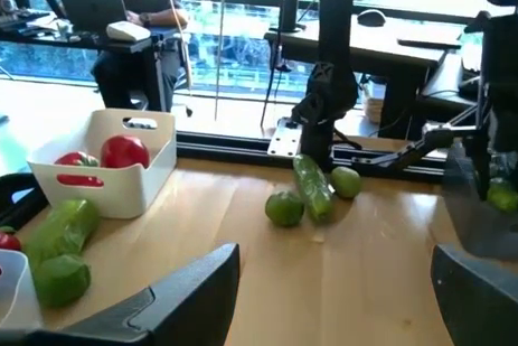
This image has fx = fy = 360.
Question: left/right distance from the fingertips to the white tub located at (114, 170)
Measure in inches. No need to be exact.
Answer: Left: 10 in

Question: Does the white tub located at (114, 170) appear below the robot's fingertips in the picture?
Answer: No

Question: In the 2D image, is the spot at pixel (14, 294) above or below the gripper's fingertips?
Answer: Below

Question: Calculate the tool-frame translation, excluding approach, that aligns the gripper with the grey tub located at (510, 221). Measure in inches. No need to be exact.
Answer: Right: 9 in, then down: 5 in

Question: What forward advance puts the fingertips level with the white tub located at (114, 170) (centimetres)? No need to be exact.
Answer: 33 cm

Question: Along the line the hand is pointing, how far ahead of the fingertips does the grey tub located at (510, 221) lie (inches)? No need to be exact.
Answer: 12 in

